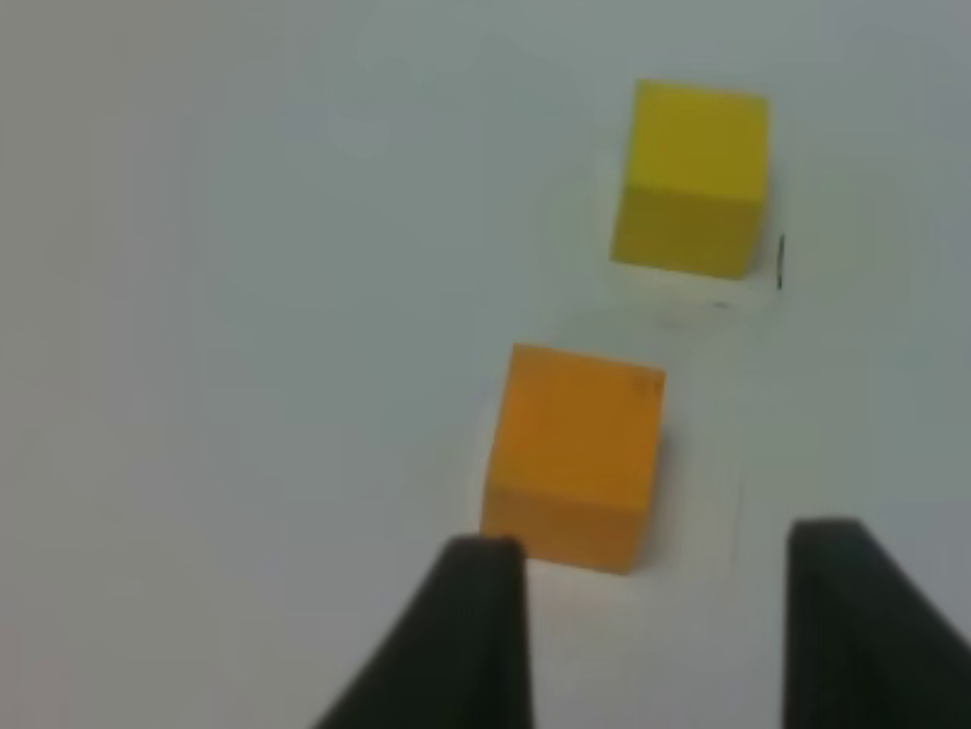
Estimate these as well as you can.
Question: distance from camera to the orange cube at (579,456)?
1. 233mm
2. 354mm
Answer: 2. 354mm

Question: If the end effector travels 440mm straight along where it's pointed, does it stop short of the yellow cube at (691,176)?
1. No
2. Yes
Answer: 1. No

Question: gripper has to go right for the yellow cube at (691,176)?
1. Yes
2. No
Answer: 1. Yes

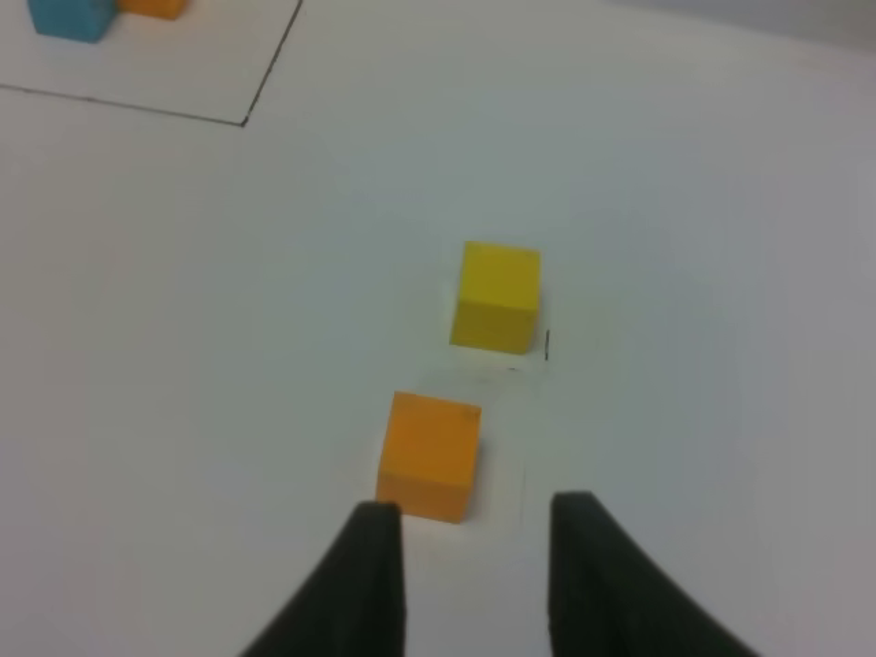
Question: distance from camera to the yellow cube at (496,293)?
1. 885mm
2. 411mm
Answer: 2. 411mm

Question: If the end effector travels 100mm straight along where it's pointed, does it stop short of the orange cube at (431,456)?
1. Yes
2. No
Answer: 1. Yes

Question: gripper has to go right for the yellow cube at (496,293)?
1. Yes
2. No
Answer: 1. Yes

